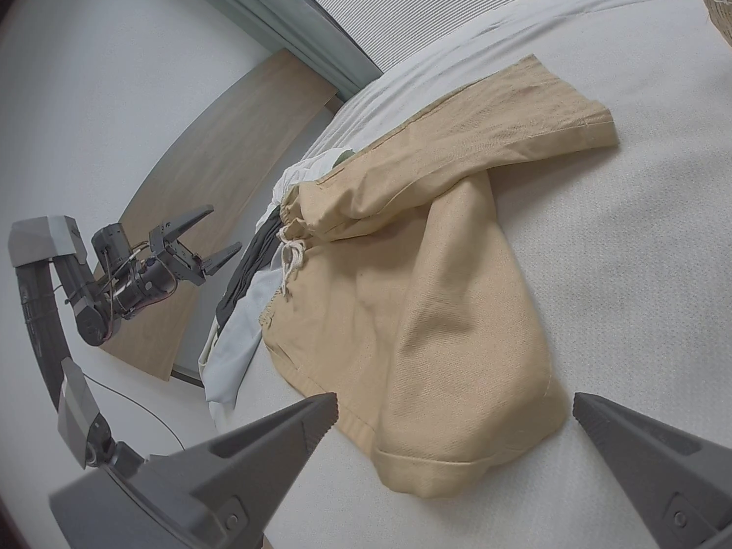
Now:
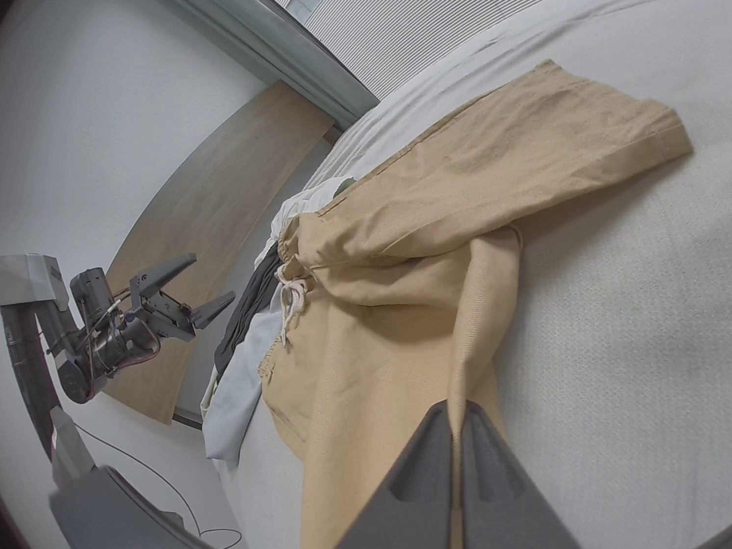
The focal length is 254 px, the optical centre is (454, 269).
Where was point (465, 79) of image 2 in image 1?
[461, 63]
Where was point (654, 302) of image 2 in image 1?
[559, 260]
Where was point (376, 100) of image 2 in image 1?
[378, 71]
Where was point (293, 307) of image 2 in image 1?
[292, 263]
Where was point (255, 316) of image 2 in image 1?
[257, 273]
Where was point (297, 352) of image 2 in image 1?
[296, 300]
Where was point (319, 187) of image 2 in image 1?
[319, 157]
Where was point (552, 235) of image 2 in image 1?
[499, 208]
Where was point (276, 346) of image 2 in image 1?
[277, 297]
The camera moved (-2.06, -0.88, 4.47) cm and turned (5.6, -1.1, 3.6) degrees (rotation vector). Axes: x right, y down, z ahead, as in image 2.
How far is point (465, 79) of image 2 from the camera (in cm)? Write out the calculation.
Same point in image 1: (461, 63)
Lens distortion: too large to triangulate
Depth ≈ 37.5 cm
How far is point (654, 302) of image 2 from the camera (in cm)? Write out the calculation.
Same point in image 1: (559, 260)
Lens distortion: too large to triangulate
Depth ≈ 8.4 cm
